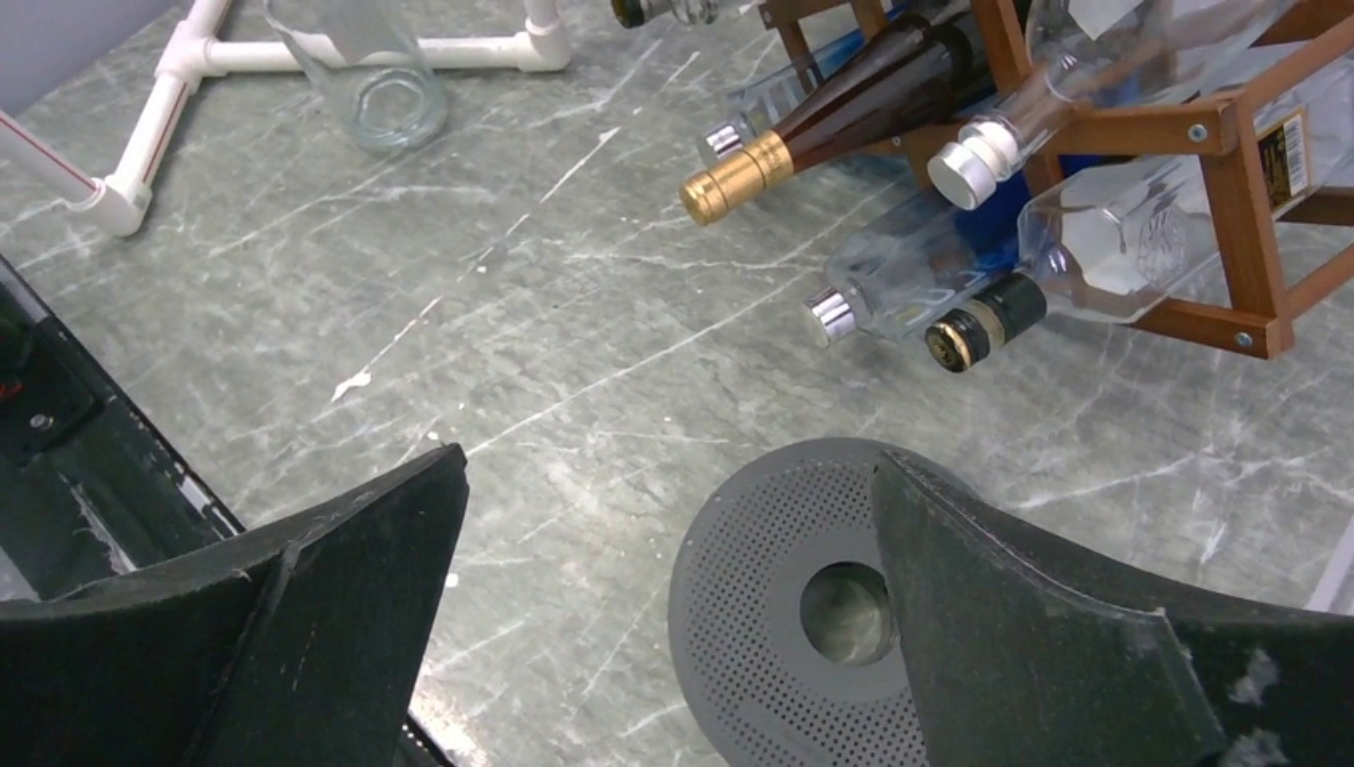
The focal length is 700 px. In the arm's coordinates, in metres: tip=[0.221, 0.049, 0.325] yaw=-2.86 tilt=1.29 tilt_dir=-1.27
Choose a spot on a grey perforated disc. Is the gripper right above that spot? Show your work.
Grey perforated disc: pixel (792, 710)
Where the gripper would land: (717, 603)
Gap right in the image ≈ 0.039 m
Gap up in the image ≈ -0.053 m
Image right, in the arm's axes = (cos(yaw), sin(yaw)) = (cos(-2.86), sin(-2.86)) = (-0.961, -0.278)
Image up, in the arm's axes = (-sin(yaw), cos(yaw)) = (0.278, -0.961)
Move = gap right × image right + gap up × image up = 0.039 × (-0.961, -0.278) + (-0.053) × (0.278, -0.961) = (-0.052, 0.040) m
Target = tip + move = (0.221, 0.049) + (-0.052, 0.040) = (0.169, 0.089) m
Length of the move = √((-0.052)² + 0.040²) = 0.066 m
Lined up (within 0.02 m)? 0.066 ≥ 0.02, so no
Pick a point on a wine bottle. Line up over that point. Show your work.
Wine bottle: pixel (1121, 51)
Where the gripper would land: (717, 603)
Gap right in the image ≈ 0.197 m
Gap up in the image ≈ 0.224 m
Image right, in the arm's axes = (cos(yaw), sin(yaw)) = (cos(-2.86), sin(-2.86)) = (-0.961, -0.278)
Image up, in the arm's axes = (-sin(yaw), cos(yaw)) = (0.278, -0.961)
Move = gap right × image right + gap up × image up = 0.197 × (-0.961, -0.278) + 0.224 × (0.278, -0.961) = (-0.127, -0.270) m
Target = tip + move = (0.221, 0.049) + (-0.127, -0.270) = (0.094, -0.221) m
Length of the move = √((-0.127)² + (-0.270)²) = 0.298 m
Lined up before moving (within 0.02 m)? 0.298 ≥ 0.02, so no
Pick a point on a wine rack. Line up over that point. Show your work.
Wine rack: pixel (1206, 128)
Where the gripper would land: (717, 603)
Gap right in the image ≈ 0.216 m
Gap up in the image ≈ 0.171 m
Image right, in the arm's axes = (cos(yaw), sin(yaw)) = (cos(-2.86), sin(-2.86)) = (-0.961, -0.278)
Image up, in the arm's axes = (-sin(yaw), cos(yaw)) = (0.278, -0.961)
Move = gap right × image right + gap up × image up = 0.216 × (-0.961, -0.278) + 0.171 × (0.278, -0.961) = (-0.160, -0.224) m
Target = tip + move = (0.221, 0.049) + (-0.160, -0.224) = (0.061, -0.175) m
Length of the move = √((-0.160)² + (-0.224)²) = 0.275 m
Lined up before moving (within 0.02 m)? 0.275 ≥ 0.02, so no
